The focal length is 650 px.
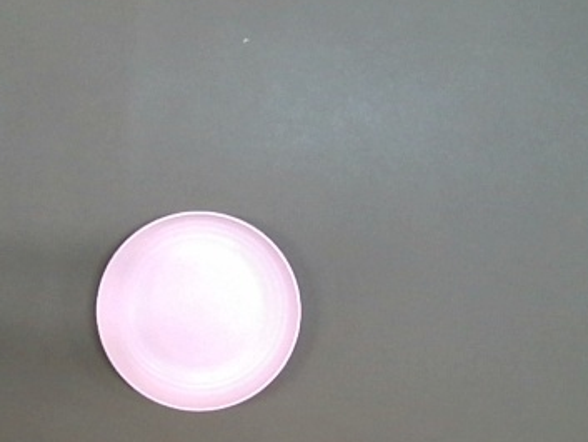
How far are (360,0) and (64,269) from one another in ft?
1.251

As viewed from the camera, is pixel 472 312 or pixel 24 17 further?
pixel 472 312

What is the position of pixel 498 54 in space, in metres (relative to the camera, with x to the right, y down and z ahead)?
(0.191, -0.156, 0.649)

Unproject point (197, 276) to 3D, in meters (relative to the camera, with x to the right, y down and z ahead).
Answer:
(-0.095, 0.054, 0.623)

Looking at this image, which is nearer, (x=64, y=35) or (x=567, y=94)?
(x=64, y=35)

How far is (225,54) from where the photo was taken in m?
0.618

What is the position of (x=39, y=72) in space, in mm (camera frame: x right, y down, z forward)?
(-241, -140, 597)

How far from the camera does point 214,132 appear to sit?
62.2 centimetres

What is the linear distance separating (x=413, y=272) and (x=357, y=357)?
0.102 m

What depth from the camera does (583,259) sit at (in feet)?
2.220

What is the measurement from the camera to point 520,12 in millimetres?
649

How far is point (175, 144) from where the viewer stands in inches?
24.33

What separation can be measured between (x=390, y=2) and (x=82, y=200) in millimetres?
346

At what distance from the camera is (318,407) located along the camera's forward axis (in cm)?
65.6

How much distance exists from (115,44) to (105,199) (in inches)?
5.73

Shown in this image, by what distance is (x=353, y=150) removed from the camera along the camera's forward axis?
64.0 centimetres

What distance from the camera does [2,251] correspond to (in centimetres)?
60.5

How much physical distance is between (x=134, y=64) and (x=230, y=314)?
0.257 meters

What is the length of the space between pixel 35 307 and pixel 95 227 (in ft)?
0.334

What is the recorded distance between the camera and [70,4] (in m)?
0.596

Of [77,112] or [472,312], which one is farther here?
[472,312]
